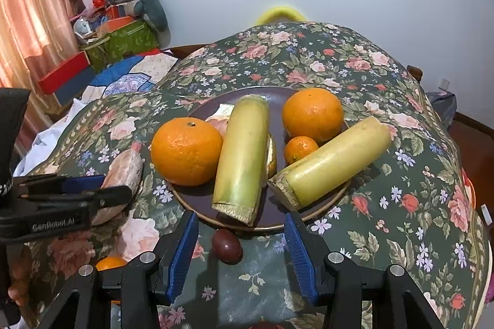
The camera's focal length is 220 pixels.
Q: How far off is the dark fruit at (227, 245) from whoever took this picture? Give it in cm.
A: Approximately 14.3 cm.
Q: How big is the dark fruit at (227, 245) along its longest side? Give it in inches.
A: I'd say 1.1 in.
